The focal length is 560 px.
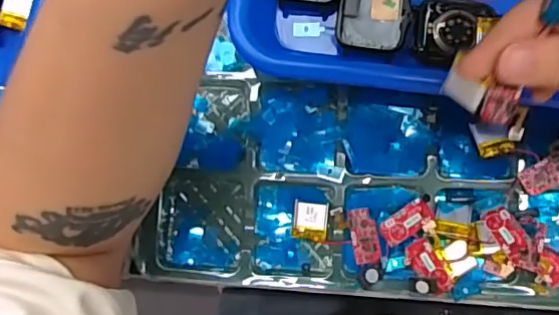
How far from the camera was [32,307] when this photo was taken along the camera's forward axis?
0.719ft

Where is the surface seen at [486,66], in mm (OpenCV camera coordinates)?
(81, -36, 213)

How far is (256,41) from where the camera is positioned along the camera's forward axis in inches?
11.30

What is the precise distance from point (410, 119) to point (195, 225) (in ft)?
0.43

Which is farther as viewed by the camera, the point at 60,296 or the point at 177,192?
the point at 177,192

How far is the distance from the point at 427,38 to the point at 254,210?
0.13 m

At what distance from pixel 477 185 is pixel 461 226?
2.4cm

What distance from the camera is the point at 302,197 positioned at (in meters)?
0.31

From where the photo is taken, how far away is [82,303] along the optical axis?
22.7 cm

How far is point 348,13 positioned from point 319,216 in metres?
0.11

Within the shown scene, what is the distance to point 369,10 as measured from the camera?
297mm

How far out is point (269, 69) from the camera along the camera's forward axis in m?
0.28

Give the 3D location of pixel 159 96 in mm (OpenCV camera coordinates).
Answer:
(-35, -18, 173)

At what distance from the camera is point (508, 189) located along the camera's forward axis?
287mm

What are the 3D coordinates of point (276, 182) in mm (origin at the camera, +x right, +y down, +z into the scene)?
(-1, 13, 311)

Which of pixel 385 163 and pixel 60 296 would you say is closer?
pixel 60 296

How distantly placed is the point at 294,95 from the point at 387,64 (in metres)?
0.06

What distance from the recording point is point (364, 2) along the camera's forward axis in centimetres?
29.8

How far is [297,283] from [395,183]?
0.242 ft

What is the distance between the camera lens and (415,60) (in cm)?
29.2
